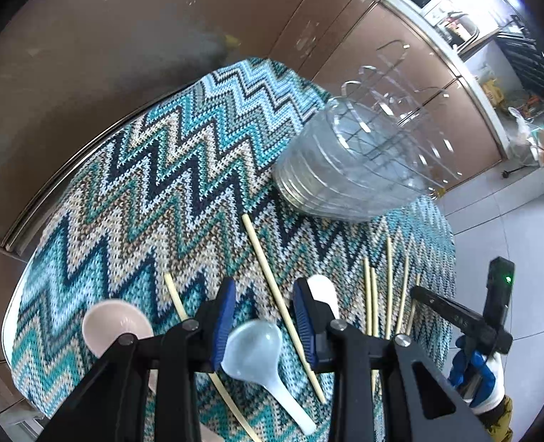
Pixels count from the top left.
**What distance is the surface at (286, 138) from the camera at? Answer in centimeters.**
Estimated at 24.7 cm.

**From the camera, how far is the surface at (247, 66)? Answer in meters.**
Maybe 0.273 m.

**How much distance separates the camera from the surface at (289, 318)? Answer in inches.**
Roughly 6.6 in from the viewpoint.

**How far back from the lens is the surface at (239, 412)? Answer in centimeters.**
It's roughly 12.2 cm from the lens.

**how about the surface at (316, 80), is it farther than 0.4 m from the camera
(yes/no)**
yes

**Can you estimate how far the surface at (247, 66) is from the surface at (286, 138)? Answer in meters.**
About 0.152 m, straight-line.

